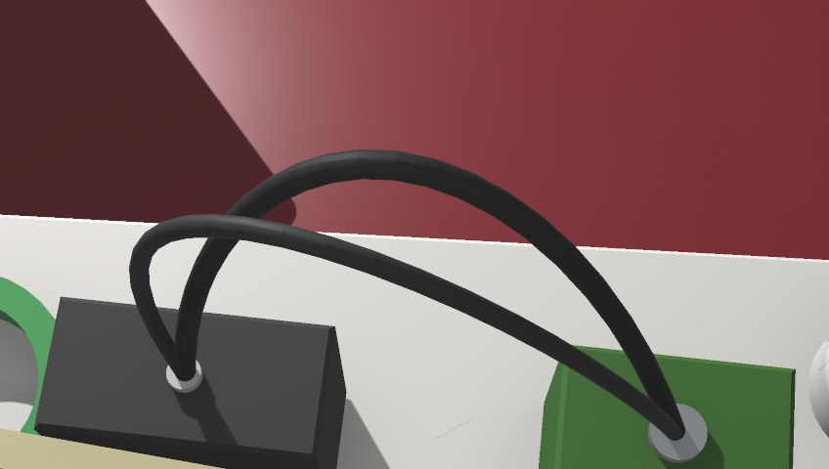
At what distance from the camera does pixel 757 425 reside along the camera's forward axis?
1.827 ft

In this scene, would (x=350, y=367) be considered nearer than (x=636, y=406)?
No

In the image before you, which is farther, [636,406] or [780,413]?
[780,413]

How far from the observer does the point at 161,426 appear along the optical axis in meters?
0.549

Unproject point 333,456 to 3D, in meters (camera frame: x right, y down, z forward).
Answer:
(-0.034, 0.093, 0.626)

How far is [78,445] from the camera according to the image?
0.432 metres

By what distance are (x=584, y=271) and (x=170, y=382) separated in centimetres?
18.6

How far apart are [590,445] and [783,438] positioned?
7.2 centimetres

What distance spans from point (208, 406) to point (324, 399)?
0.139 feet

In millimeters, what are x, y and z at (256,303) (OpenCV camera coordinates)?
(-71, 31, 676)

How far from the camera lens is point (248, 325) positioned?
0.562m

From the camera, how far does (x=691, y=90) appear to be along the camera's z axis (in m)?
1.486

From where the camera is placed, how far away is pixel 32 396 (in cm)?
66.2

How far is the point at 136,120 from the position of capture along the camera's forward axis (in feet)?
4.838

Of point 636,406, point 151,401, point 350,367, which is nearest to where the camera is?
point 636,406

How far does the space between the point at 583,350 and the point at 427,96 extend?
3.071 ft

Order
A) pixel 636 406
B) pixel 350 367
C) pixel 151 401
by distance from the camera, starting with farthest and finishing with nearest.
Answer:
1. pixel 350 367
2. pixel 151 401
3. pixel 636 406

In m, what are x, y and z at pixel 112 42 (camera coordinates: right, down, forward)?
(-0.303, -0.193, 1.504)

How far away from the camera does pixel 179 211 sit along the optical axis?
4.732ft

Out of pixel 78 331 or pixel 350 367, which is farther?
pixel 350 367

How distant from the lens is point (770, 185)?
145.2cm

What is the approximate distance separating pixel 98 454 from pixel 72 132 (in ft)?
3.544

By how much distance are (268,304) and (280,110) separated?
81.9 centimetres
